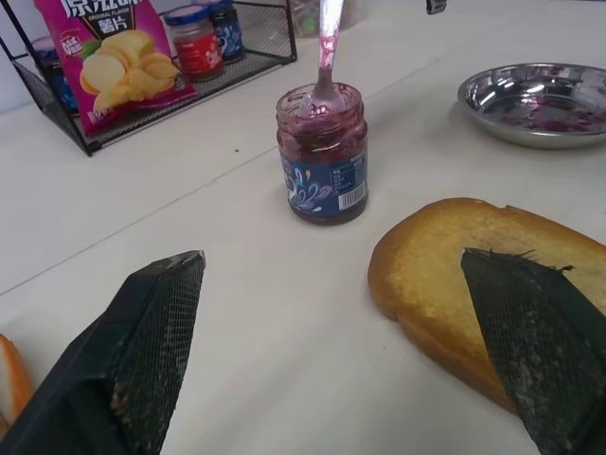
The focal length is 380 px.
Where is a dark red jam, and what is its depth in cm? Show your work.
Position in the image: (321, 143)
Edge pixels: (281, 155), (367, 153)
Span in pixels = √((367 − 281)² + (155 − 153)²) = 86 px
Actual span ≈ 5.3 cm
Depth = focal length × actual span / span in pixels = 380 × 5.3 / 86 = 23.4 cm
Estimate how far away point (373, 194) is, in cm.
28.1
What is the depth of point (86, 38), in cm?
36.6
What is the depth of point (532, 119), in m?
0.32
